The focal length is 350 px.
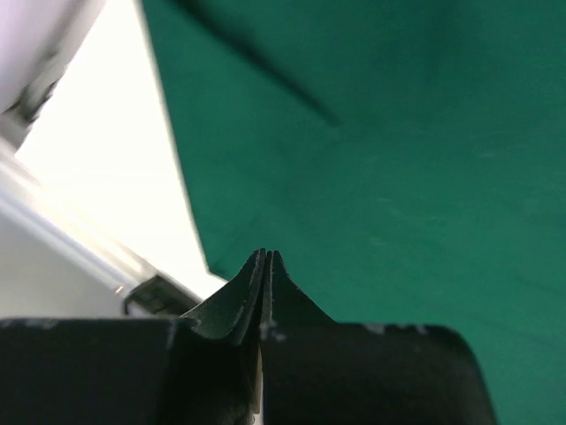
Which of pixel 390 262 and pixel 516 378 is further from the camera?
pixel 516 378

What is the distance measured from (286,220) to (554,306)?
213 mm

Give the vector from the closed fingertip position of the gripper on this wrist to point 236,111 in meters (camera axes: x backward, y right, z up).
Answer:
(-0.057, -0.022, 0.080)

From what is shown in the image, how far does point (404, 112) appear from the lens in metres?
0.191

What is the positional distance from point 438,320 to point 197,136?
24.9 centimetres

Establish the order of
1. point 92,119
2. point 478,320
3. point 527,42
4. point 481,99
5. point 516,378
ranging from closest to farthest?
point 527,42, point 481,99, point 92,119, point 478,320, point 516,378

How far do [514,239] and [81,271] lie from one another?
413mm

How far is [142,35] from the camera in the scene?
0.197 meters

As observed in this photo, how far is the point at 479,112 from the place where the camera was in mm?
182

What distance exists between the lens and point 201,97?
0.205 m

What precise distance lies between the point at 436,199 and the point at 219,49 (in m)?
0.159

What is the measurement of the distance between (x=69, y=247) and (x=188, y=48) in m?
0.272

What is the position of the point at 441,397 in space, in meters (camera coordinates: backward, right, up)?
(-0.029, 0.013, -0.015)

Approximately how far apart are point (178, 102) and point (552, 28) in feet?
0.631

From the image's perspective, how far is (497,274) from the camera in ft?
0.828

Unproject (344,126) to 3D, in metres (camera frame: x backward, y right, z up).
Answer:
(-0.204, 0.037, 0.053)

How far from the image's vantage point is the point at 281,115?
0.204m

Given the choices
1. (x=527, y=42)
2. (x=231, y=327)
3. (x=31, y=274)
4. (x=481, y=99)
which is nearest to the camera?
(x=231, y=327)

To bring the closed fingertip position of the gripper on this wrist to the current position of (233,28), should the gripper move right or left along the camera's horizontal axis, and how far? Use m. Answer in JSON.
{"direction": "left", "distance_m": 0.020}

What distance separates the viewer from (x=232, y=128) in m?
0.214

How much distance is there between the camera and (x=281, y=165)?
0.748 feet

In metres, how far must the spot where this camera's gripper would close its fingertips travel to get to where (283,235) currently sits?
0.125

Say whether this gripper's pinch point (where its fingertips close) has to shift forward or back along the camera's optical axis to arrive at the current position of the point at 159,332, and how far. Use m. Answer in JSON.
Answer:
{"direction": "back", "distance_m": 0.117}

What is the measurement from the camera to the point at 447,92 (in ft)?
0.588

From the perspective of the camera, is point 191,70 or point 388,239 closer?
point 191,70

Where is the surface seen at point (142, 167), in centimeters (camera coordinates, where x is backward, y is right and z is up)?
(-26.3, -10.5, 3.7)

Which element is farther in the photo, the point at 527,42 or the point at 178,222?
the point at 178,222
